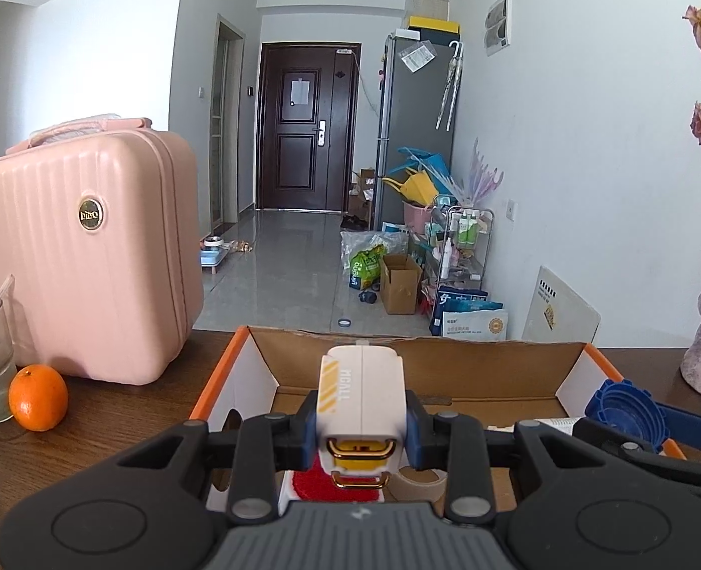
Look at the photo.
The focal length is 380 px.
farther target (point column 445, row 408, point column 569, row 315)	point column 569, row 315
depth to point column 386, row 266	233 centimetres
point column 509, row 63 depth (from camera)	154 centimetres
